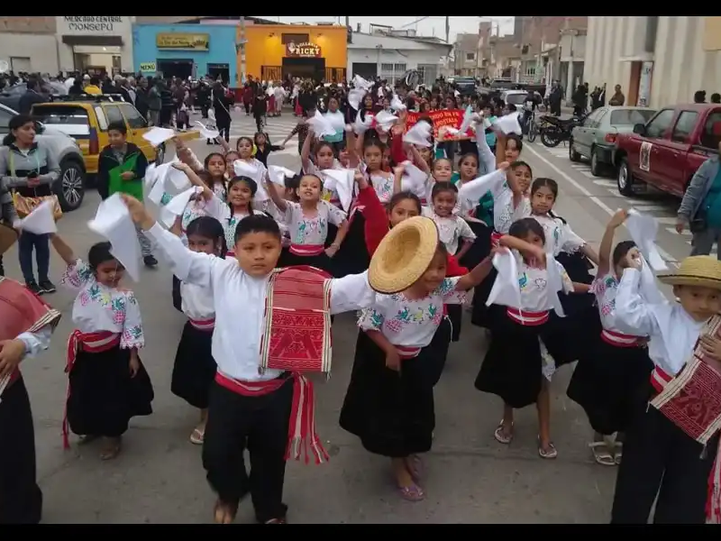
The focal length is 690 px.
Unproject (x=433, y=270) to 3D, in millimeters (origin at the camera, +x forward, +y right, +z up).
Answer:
(3134, 333, 2)

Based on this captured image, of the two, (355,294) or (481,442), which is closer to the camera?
(355,294)

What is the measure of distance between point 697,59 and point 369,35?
34.7 metres

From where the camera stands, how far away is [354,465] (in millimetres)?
3816

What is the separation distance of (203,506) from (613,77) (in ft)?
97.1

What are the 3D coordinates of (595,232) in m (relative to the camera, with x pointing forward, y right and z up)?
(9.52, 3.22, 0.53)

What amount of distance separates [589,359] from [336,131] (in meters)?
3.82

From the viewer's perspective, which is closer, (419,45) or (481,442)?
(481,442)

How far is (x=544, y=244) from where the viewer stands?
405 cm

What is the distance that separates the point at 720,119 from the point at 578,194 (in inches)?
130

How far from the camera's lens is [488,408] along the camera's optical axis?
453 centimetres

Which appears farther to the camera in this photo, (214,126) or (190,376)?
(214,126)

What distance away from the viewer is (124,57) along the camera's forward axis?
148 feet

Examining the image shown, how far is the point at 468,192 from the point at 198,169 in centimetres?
237

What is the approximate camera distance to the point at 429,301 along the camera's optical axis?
3343mm

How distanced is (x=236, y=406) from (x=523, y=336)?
1.71m

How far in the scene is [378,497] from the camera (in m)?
3.53

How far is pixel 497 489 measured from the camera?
3.62m

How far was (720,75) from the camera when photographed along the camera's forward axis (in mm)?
19525

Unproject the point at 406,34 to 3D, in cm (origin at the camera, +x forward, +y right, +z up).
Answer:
(6109, 402, 2085)

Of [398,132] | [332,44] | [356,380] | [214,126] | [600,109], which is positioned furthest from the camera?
[332,44]

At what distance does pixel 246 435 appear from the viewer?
119 inches

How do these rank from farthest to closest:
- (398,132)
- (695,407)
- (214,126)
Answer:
(214,126) → (398,132) → (695,407)
